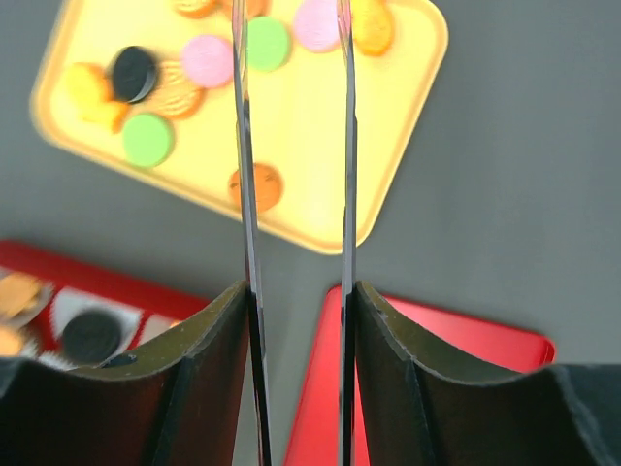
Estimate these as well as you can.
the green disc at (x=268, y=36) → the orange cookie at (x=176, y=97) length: 9.1 cm
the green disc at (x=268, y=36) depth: 31.0 cm
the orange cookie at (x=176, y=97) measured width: 3.8 cm
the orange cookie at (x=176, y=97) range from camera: 31.4 cm
